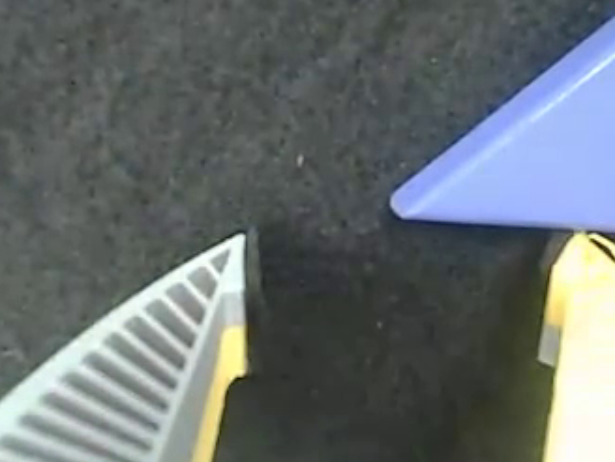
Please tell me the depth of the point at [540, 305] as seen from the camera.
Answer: 13.1 cm
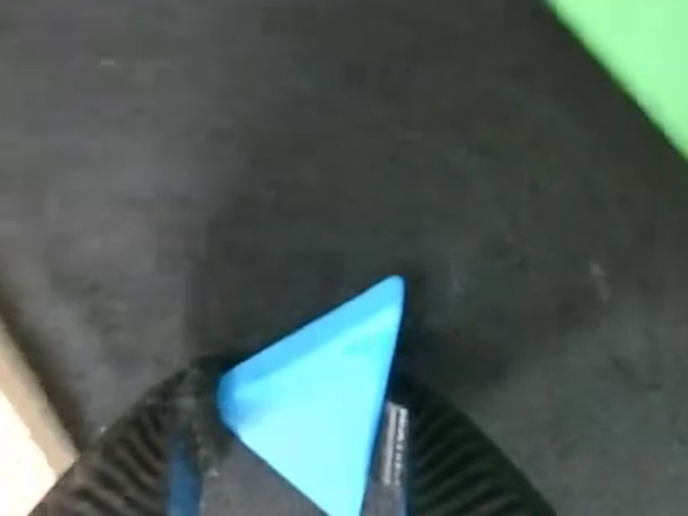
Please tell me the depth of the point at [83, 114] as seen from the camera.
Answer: 9.6 cm
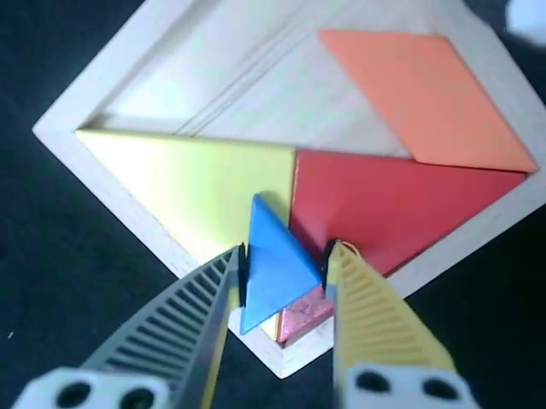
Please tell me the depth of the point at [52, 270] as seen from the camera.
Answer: 15.0 cm
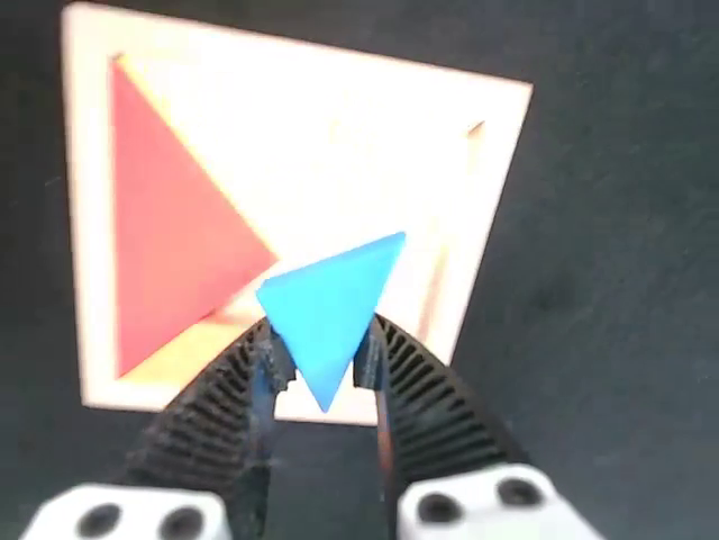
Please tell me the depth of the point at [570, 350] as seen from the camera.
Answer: 20.7 cm
